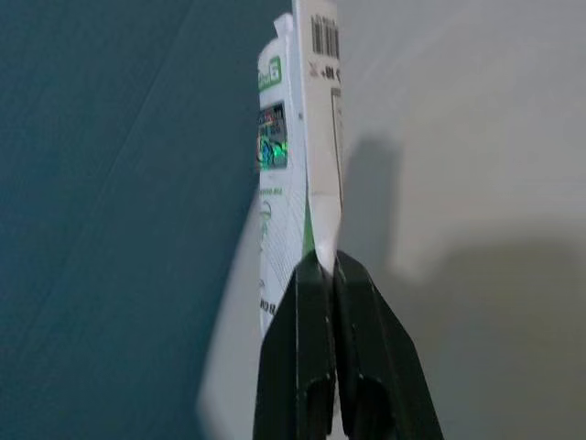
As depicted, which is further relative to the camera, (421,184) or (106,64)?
(106,64)

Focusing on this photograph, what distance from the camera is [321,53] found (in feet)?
0.348

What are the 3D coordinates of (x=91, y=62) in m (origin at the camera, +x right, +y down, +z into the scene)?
(-0.169, -0.128, 0.309)

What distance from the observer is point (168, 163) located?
0.344 m

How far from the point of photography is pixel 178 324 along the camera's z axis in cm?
34.1

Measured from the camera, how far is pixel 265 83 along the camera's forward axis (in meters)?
0.146

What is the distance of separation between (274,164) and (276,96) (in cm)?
2.4

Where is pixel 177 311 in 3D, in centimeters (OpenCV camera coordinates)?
(-10.7, 8.8, 34.2)

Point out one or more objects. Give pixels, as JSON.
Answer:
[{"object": "white packet", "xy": [298, 166]}]

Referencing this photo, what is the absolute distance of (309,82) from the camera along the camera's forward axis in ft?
0.333

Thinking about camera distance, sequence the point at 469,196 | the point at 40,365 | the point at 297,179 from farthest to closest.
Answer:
the point at 40,365 → the point at 469,196 → the point at 297,179

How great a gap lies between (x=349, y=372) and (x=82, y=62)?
338 mm

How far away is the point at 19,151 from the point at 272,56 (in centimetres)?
24.0

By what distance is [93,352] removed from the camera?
0.298 metres

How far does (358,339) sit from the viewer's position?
6.9 cm

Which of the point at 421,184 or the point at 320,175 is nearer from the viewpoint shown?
the point at 320,175

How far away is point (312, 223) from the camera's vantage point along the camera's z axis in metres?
0.093

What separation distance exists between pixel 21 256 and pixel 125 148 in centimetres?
11.4
